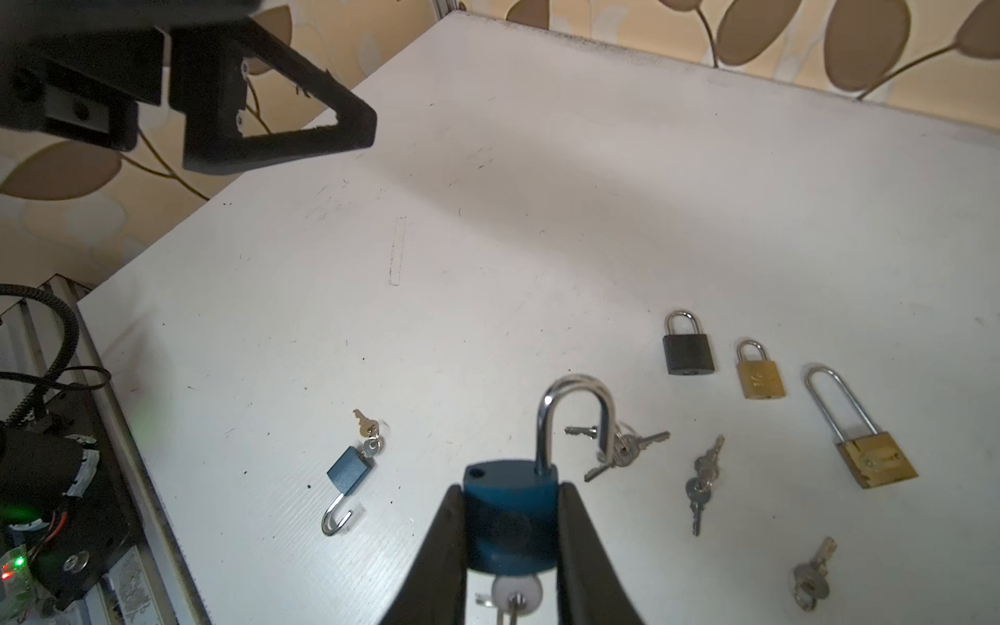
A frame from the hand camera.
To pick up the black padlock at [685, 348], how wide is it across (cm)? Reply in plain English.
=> To grasp the black padlock at [685, 348], the gripper must open about 3.3 cm.
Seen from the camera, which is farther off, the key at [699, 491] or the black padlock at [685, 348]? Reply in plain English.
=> Of the pair the key at [699, 491] and the black padlock at [685, 348], the one farther out is the black padlock.
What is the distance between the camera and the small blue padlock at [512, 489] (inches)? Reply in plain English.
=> The small blue padlock at [512, 489] has a depth from the camera of 3.3 in.
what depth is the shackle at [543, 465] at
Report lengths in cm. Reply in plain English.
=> The z-distance from the camera to the shackle at [543, 465] is 9.0 cm.
